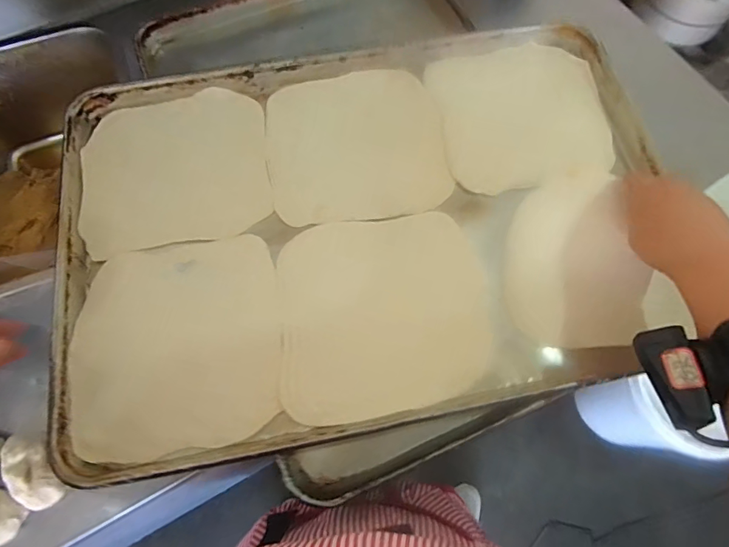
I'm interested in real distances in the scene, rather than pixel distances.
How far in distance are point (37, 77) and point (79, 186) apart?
29.5 centimetres

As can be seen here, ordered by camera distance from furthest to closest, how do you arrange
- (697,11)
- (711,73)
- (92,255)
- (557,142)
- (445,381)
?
(711,73) > (697,11) > (557,142) > (92,255) > (445,381)

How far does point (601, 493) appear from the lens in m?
1.210

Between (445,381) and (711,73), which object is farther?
(711,73)

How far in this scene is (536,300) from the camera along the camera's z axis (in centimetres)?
42.0

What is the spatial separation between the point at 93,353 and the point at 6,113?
470 mm

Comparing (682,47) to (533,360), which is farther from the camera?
(682,47)

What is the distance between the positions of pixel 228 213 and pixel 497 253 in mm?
277

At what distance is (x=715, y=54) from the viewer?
4.454 feet

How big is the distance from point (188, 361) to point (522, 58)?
0.495 meters

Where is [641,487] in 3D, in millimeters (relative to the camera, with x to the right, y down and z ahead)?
(734, 566, 1162)

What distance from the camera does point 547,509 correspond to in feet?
4.129

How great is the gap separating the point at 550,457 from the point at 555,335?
42.21 inches

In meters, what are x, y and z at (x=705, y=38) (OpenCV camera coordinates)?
(0.961, -0.663, 1.237)

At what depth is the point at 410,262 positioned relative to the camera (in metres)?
0.427

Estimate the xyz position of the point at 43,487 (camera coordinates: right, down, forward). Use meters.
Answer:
(-0.344, 0.229, 0.469)

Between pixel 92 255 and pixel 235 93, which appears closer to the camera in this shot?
pixel 92 255

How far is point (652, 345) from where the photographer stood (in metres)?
0.328

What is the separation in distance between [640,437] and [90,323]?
131.7 centimetres

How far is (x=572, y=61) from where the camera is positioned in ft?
1.685

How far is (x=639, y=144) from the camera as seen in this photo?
464 millimetres

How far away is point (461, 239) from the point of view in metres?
0.440

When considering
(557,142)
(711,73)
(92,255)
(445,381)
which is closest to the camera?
(445,381)
